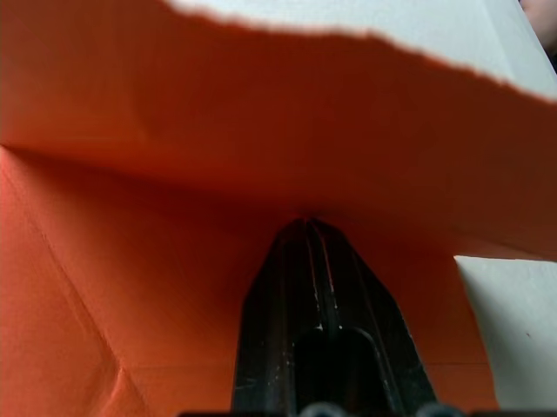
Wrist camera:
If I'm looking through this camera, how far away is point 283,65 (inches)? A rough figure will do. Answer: Its depth is about 2 in.
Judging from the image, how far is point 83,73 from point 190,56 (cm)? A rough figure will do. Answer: It comes to 3 cm.
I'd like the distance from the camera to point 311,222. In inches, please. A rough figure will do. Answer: Roughly 3 in from the viewpoint.
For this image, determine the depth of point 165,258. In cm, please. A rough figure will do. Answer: Maybe 8 cm.
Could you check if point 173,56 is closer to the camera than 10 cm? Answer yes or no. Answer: yes
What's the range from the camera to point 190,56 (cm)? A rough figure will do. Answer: About 6 cm.
